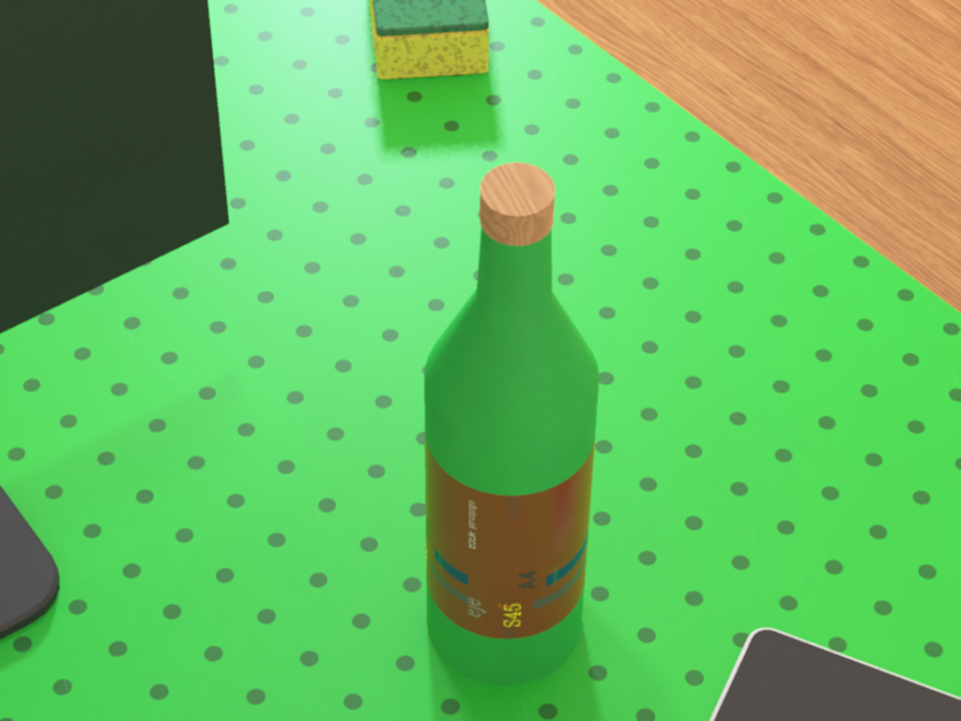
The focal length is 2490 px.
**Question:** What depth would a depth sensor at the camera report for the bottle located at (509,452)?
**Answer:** 1.06 m

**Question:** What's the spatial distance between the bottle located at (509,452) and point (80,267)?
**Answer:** 0.26 m

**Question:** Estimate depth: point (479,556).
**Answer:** 1.12 m

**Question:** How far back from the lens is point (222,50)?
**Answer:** 1.49 m

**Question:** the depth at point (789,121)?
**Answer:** 2.41 m

